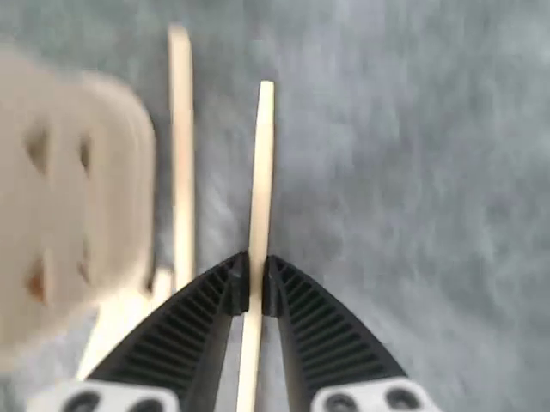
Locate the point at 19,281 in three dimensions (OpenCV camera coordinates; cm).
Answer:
(-4.6, 1.3, 6.8)

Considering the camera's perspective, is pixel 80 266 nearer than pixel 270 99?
Yes

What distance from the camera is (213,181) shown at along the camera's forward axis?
0.124 metres

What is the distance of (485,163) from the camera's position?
119 millimetres

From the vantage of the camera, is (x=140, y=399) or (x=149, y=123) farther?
(x=149, y=123)

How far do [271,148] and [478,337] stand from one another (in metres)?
0.091

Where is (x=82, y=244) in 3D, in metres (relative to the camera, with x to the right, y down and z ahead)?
(-0.045, 0.008, 0.087)

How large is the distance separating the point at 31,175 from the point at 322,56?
8.5 centimetres

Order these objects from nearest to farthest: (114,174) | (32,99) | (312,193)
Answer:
(32,99)
(114,174)
(312,193)

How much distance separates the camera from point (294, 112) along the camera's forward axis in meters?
0.120

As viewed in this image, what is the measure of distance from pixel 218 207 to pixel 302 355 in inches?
2.19

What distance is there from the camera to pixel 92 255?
0.091 metres

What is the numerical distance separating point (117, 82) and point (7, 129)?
0.208 feet

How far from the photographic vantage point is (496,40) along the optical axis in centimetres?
11.5

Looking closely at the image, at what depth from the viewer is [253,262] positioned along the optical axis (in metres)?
0.126

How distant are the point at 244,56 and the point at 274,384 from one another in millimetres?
109

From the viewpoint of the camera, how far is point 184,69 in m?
0.117

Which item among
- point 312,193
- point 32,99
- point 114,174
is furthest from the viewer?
point 312,193

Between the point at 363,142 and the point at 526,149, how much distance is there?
1.93 inches

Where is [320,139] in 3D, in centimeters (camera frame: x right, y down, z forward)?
(1.1, -2.1, 12.1)

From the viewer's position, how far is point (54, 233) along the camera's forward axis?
0.077m

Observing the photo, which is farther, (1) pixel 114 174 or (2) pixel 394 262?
(2) pixel 394 262

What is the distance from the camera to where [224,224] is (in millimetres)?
126
